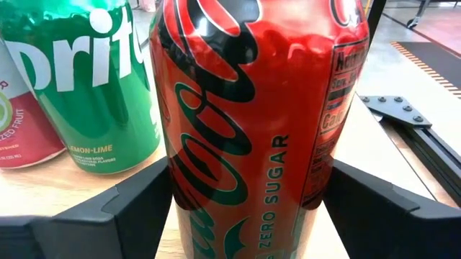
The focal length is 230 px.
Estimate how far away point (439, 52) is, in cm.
254.2
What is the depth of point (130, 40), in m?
0.128
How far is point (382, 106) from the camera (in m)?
0.277
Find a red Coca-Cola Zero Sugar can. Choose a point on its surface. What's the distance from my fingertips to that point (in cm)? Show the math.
Where the fingertips would meet: pixel (252, 167), depth ~ 10.9 cm
Red Coca-Cola Zero Sugar can: pixel (251, 108), depth ~ 5.6 cm
Ahead = object depth - fingertip depth = 5.6 - 10.9 = -5.3 cm
Right of the fingertips ~ -0.5 cm
Down from the fingertips ~ -2.3 cm
Total distance = sqrt(ahead**2 + right**2 + down**2) = sqrt((-5.3)**2 + (-0.5)**2 + (-2.3)**2) = 5.8 cm
